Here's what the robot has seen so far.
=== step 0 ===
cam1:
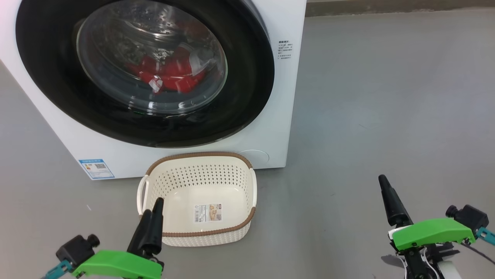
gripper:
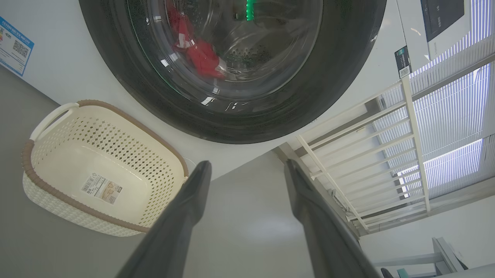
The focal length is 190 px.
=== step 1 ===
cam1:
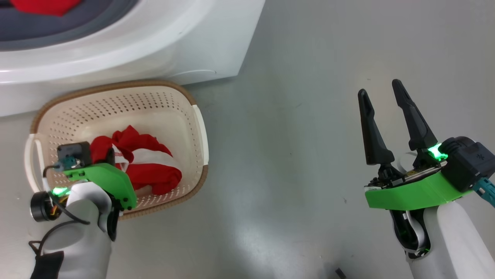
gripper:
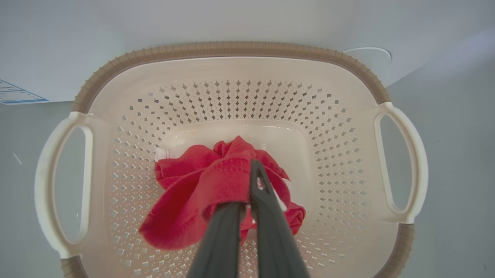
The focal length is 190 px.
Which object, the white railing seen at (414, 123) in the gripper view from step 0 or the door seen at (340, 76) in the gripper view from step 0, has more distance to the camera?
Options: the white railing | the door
the white railing
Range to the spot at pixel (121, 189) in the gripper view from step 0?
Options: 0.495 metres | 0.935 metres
0.495 metres
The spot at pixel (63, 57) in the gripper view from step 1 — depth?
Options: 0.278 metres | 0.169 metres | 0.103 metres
0.169 metres
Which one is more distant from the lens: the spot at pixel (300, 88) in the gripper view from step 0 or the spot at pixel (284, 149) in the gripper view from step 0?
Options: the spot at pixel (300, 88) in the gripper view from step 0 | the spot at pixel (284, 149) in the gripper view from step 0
the spot at pixel (284, 149) in the gripper view from step 0
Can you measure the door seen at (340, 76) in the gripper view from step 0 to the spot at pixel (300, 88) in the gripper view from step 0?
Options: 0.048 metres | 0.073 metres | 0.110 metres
0.073 metres
